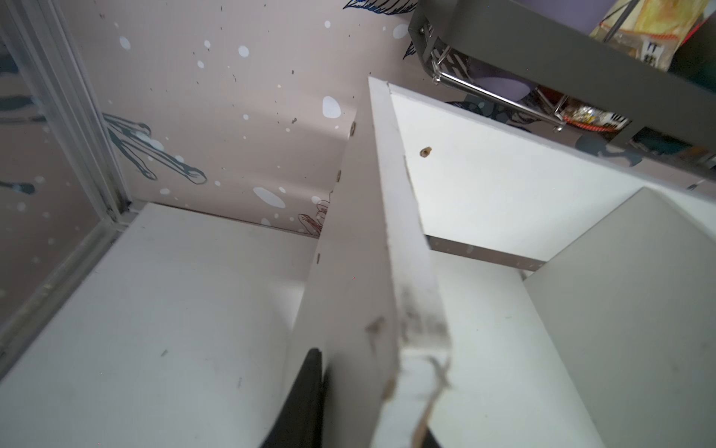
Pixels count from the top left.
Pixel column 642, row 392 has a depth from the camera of 5.9 inches.
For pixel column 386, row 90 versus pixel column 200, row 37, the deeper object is pixel column 200, row 37.
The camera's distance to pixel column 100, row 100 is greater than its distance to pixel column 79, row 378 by 3.2 inches.
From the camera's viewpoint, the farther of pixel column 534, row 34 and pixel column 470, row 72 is pixel column 470, row 72.
